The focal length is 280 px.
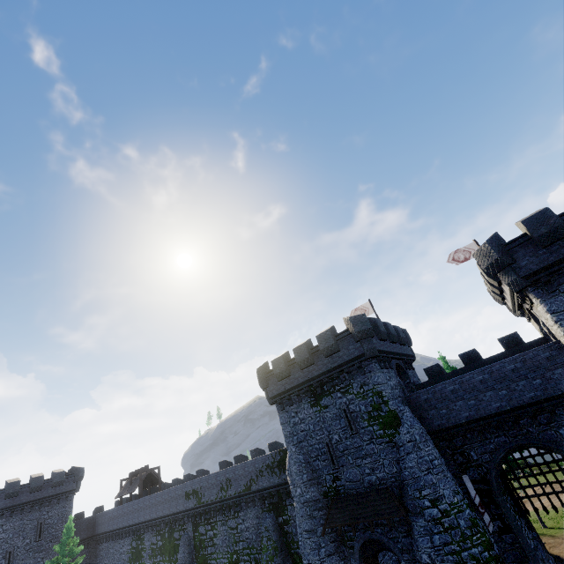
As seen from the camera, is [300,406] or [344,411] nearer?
[344,411]

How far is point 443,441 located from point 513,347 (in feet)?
28.9

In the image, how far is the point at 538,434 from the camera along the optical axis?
648 inches

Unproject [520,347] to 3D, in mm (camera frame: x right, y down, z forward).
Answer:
(17104, 4711, 20234)

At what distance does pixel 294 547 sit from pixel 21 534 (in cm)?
3890

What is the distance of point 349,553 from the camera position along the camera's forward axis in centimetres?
1827

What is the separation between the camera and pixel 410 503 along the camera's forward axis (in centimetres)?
1658

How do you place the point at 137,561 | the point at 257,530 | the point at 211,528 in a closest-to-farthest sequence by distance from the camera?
the point at 257,530 → the point at 211,528 → the point at 137,561

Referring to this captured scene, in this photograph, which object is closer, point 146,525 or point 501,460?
point 501,460

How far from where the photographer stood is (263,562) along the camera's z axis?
23.5m

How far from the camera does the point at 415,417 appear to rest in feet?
66.2

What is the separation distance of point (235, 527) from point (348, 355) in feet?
72.9

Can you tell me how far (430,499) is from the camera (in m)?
15.9

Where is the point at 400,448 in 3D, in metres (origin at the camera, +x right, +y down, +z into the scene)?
(7.49, 10.56, 17.83)

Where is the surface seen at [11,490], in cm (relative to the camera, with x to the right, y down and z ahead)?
(-3601, 2769, 3747)

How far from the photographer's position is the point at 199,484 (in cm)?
3172

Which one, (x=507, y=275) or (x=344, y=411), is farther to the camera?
(x=344, y=411)

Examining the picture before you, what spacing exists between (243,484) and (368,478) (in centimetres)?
1510

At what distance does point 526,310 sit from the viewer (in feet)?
65.5

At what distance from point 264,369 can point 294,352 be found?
4.04m

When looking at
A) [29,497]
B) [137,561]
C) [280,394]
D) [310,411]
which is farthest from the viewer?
[29,497]

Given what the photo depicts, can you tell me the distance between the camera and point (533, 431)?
1662 centimetres

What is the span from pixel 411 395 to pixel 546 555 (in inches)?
443
